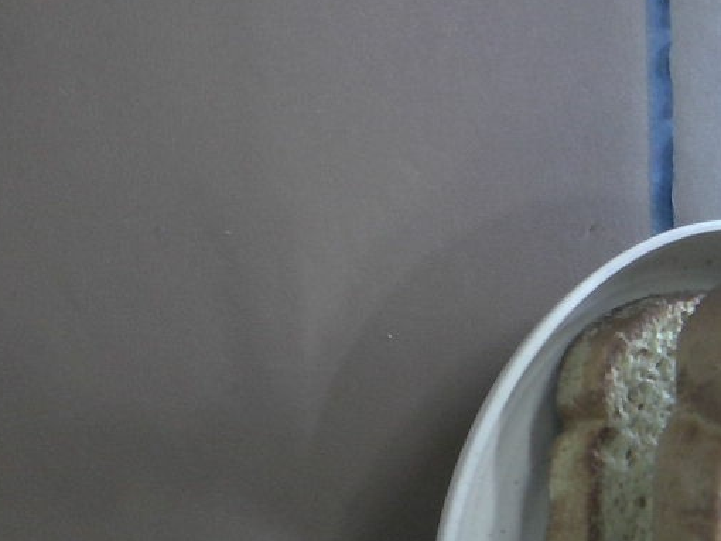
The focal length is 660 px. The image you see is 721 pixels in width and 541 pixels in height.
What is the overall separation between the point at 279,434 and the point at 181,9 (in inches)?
4.67

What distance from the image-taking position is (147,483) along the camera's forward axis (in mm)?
171

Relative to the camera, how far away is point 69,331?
16.9cm

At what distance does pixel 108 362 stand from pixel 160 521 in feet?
0.142

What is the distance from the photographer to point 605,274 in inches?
7.04

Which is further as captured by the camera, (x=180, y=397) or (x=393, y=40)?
(x=393, y=40)

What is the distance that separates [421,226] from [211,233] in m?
0.060

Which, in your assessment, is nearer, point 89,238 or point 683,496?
point 683,496

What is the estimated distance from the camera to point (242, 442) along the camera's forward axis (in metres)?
0.177

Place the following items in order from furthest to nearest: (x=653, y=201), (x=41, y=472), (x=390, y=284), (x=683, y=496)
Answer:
(x=653, y=201)
(x=390, y=284)
(x=41, y=472)
(x=683, y=496)

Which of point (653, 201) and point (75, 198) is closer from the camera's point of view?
point (75, 198)

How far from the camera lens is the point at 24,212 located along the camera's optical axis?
16.8 cm

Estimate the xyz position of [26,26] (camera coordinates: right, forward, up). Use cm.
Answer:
(-8.5, 17.1, 6.2)

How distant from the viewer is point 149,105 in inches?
6.99

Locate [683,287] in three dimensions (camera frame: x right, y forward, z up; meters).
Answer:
(0.098, 0.195, -0.005)

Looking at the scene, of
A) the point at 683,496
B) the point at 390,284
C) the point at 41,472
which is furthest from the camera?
the point at 390,284

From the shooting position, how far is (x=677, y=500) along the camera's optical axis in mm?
134

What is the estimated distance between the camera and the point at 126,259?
0.569 feet

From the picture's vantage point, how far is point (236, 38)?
0.185 metres

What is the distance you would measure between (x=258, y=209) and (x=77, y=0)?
7.1cm

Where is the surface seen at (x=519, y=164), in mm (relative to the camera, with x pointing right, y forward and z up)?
(50, 204, 33)

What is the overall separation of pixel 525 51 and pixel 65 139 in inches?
5.40

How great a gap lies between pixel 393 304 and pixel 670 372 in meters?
0.076
